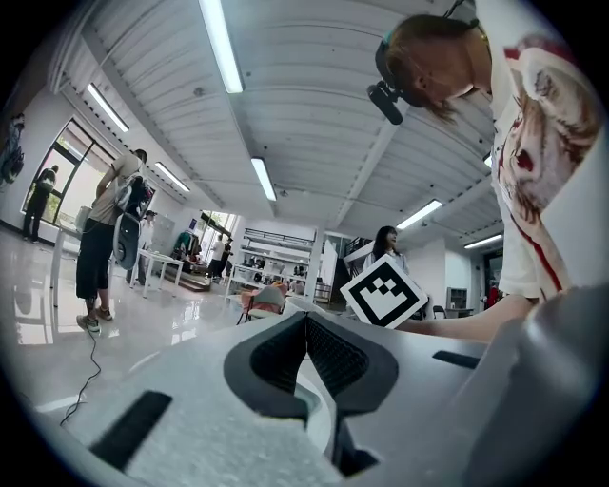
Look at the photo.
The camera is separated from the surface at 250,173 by 111 in.
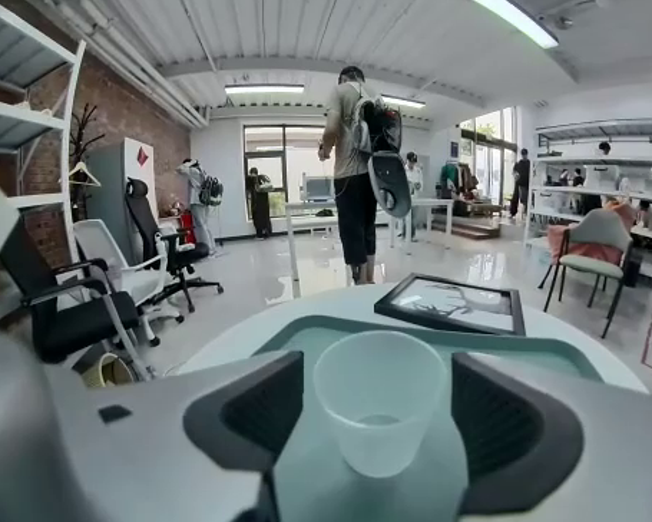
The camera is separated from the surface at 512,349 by 7 in.
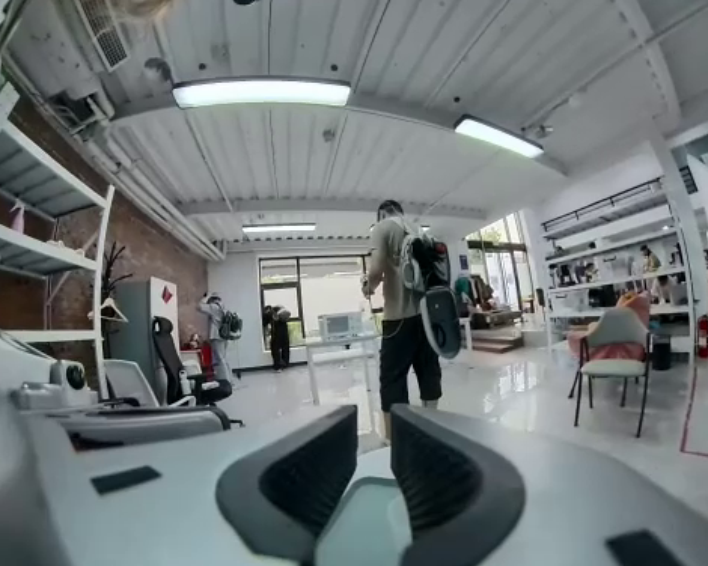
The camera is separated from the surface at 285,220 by 166 in.
